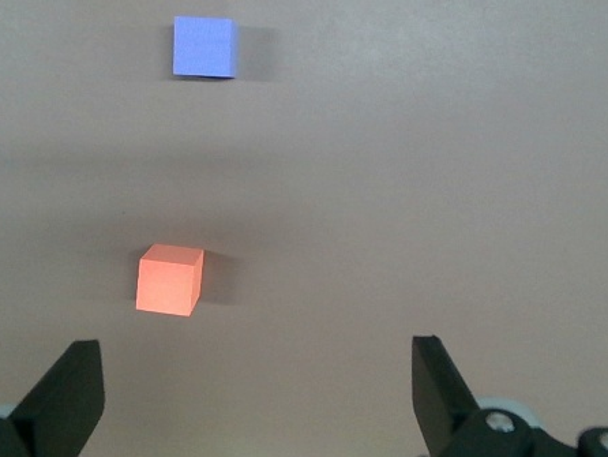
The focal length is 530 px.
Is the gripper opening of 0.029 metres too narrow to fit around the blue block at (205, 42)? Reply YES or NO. YES
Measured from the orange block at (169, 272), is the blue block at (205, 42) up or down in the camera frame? up
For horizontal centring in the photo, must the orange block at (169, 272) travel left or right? right
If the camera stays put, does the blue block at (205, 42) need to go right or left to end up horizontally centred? right
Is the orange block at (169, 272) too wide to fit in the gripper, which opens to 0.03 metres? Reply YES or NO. YES
